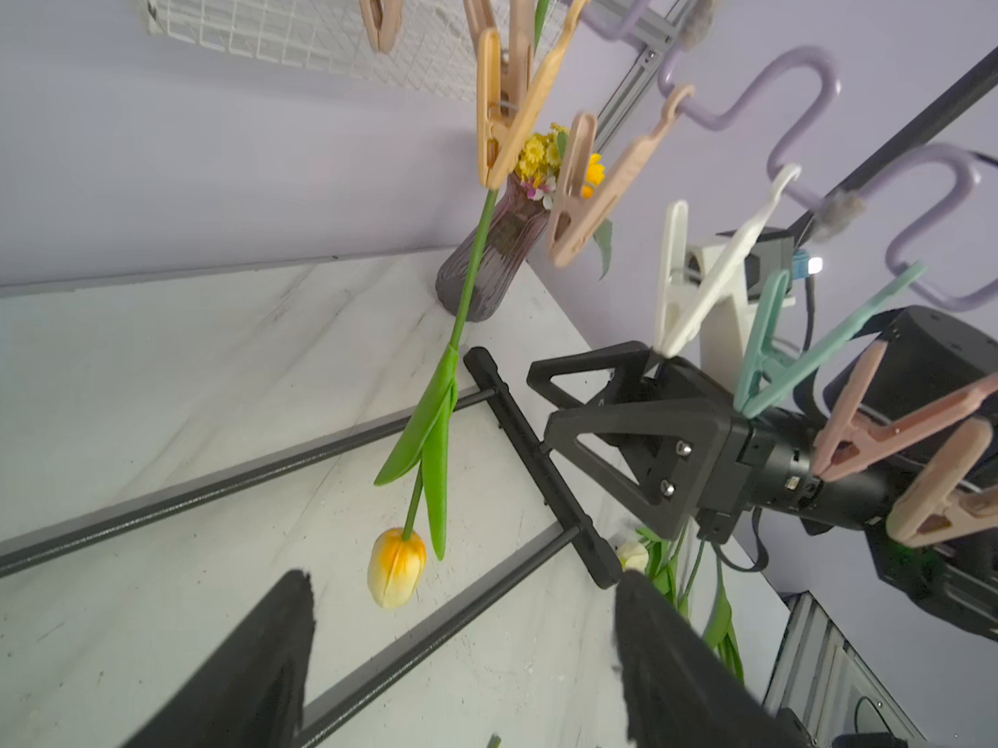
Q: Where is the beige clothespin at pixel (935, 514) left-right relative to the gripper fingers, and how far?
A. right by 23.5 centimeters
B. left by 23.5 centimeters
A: A. right by 23.5 centimeters
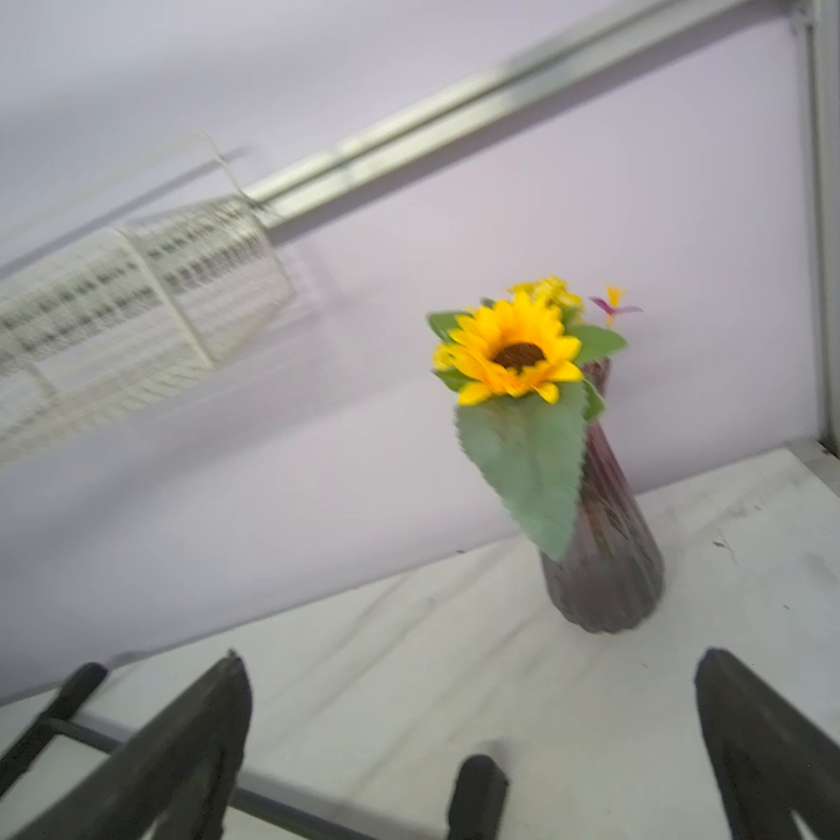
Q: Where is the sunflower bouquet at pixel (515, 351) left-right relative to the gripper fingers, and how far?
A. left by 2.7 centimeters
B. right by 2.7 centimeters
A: B. right by 2.7 centimeters
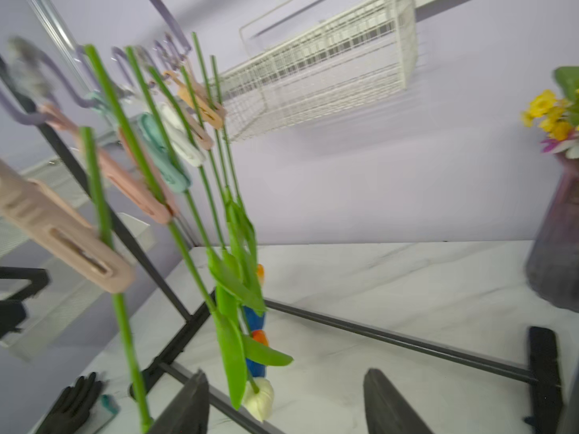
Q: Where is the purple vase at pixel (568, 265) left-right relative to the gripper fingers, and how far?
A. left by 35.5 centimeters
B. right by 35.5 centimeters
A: B. right by 35.5 centimeters
